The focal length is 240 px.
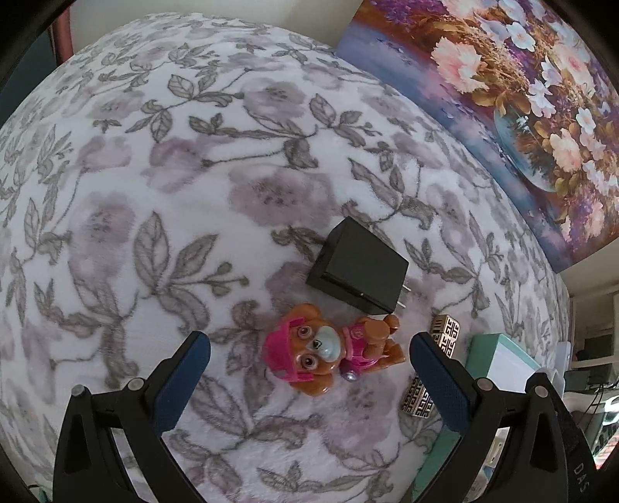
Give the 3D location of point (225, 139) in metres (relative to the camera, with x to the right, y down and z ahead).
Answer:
(-0.063, -0.097, 0.156)

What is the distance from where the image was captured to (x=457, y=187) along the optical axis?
0.727ft

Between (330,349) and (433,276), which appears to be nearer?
(330,349)

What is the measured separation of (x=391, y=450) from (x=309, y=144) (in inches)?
9.91

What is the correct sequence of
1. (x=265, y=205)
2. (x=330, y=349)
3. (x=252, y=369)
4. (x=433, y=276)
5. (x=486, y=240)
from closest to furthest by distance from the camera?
(x=330, y=349), (x=252, y=369), (x=265, y=205), (x=433, y=276), (x=486, y=240)

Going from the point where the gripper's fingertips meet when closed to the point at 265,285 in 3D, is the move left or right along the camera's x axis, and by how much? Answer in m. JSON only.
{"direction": "left", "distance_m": 0.025}

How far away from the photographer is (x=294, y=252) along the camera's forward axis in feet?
0.491

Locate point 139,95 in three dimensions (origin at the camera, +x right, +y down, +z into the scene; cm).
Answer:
(-16.8, -17.0, 14.4)

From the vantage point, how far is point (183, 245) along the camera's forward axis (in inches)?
5.16

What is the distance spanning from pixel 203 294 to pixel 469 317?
0.219m

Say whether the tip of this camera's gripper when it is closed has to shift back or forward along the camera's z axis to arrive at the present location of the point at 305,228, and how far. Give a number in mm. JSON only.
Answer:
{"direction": "forward", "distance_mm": 25}

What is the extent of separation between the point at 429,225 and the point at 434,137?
0.143 meters

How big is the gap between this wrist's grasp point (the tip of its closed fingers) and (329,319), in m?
0.020

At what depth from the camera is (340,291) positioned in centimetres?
13.4

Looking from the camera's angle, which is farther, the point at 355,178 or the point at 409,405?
the point at 355,178

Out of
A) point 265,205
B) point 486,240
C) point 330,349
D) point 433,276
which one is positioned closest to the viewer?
point 330,349

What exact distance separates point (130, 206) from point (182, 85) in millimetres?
143

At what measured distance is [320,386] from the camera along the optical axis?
106 mm

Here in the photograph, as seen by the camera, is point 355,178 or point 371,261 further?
point 355,178

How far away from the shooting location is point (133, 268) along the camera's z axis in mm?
118

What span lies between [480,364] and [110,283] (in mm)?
283

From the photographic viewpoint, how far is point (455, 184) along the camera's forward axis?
8.68 inches

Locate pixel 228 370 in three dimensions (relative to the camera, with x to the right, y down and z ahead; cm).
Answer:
(-4.6, 6.0, 12.2)

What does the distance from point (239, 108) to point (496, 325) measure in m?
0.333

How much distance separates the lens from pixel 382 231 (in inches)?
6.78

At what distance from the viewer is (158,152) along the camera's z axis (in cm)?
13.8

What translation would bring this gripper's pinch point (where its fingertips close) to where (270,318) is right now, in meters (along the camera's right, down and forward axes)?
(-0.022, -0.004, 0.006)
